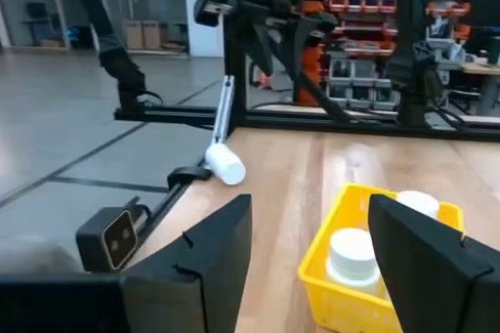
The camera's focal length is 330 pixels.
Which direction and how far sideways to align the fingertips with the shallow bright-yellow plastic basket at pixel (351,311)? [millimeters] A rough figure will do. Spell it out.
right: forty-one millimetres
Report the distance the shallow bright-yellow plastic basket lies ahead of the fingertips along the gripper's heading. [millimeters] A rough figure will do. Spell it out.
seventy-eight millimetres
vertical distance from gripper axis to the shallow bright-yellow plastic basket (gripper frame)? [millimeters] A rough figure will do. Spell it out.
down: one hundred twenty-nine millimetres
